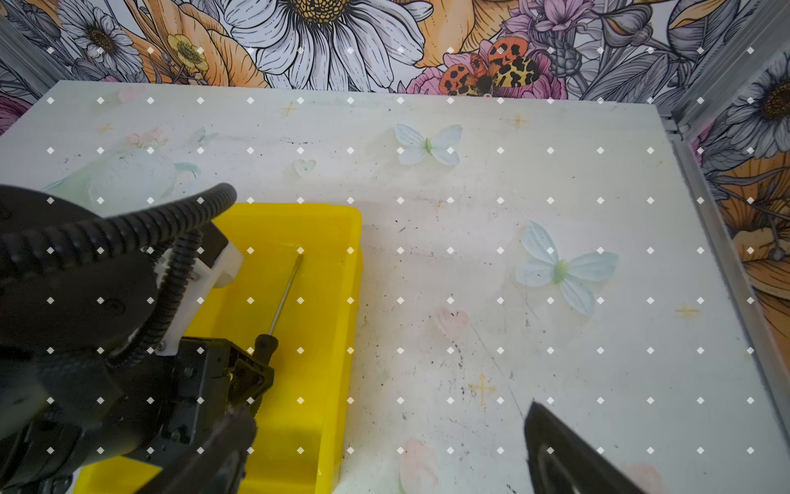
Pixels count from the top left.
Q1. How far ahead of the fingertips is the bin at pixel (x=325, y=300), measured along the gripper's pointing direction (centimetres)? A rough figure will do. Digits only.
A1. 20

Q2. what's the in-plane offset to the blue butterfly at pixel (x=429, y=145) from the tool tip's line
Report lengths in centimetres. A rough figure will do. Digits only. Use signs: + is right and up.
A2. 7, 4

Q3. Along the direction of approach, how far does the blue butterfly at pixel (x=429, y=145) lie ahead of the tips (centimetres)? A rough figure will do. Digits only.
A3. 37

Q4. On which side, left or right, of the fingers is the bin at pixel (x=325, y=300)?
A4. left

